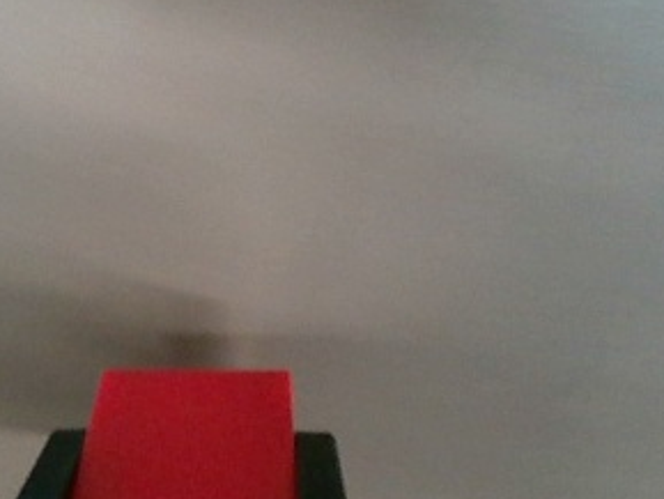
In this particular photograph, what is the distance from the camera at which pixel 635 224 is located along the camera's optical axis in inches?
7.11

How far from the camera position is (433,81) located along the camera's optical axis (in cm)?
16.3

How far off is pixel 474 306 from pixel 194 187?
62mm

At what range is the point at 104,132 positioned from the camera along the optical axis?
0.530 feet

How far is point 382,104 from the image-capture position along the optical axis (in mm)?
164

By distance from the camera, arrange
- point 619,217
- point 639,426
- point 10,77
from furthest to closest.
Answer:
1. point 639,426
2. point 619,217
3. point 10,77

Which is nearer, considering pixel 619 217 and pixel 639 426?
pixel 619 217

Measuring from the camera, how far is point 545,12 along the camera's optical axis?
15.9 centimetres

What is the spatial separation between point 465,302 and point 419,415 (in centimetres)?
2.9

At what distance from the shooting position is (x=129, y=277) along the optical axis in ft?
0.578

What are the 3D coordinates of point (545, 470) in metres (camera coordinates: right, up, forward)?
(0.047, -0.049, 0.208)

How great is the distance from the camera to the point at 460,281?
183 millimetres

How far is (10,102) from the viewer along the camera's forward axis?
0.157m

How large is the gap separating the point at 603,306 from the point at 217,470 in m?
0.090

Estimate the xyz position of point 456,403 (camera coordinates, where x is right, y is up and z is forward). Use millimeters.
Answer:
(26, -33, 198)

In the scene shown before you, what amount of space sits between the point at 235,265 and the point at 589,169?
0.071 metres

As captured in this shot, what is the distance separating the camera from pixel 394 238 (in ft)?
0.581

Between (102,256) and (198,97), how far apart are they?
3.8 centimetres

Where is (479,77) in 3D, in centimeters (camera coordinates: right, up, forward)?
(2.6, 3.2, 16.3)

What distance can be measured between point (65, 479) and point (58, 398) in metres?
0.050

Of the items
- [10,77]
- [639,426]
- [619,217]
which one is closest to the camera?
[10,77]
